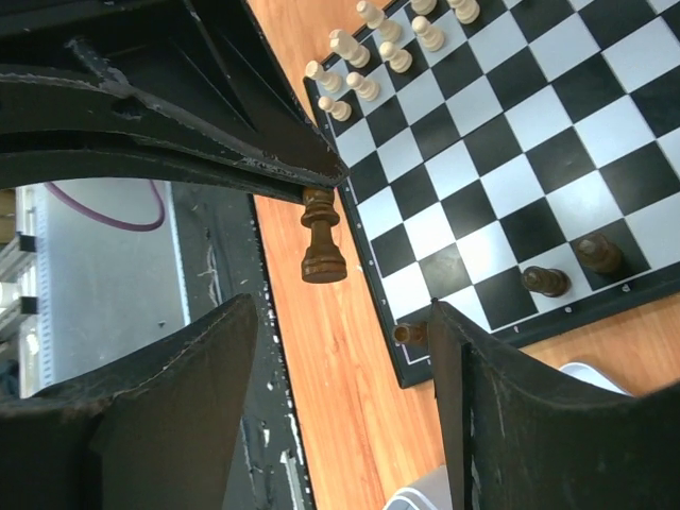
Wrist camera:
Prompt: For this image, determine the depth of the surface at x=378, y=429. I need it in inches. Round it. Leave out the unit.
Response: 13

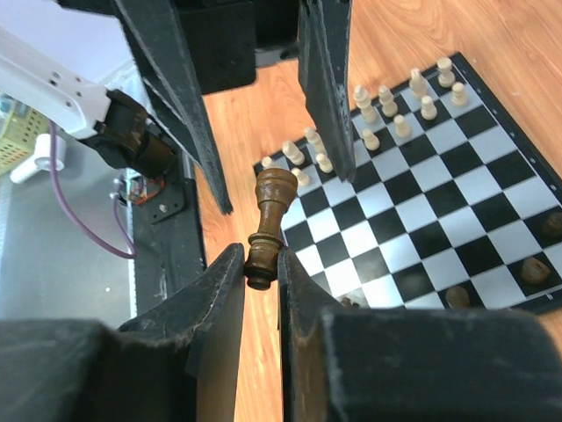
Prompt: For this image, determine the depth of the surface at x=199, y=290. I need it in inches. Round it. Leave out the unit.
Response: 4

